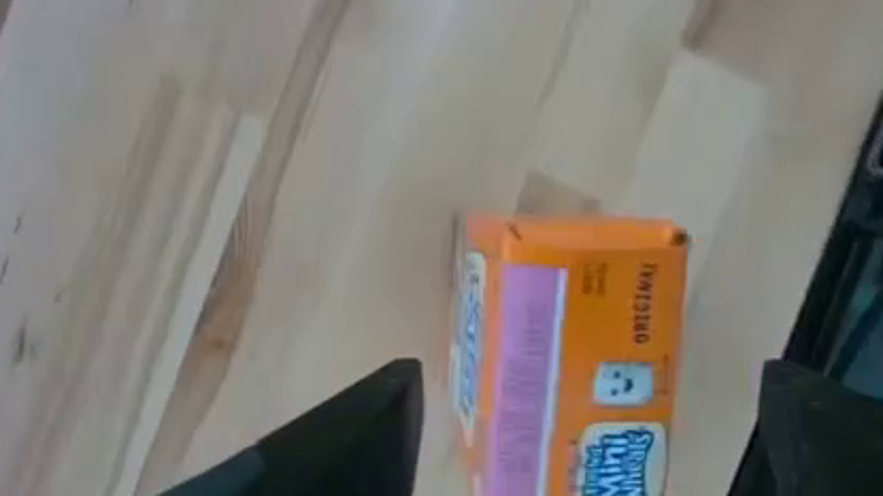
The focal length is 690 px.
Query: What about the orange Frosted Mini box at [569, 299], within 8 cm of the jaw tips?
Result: Yes
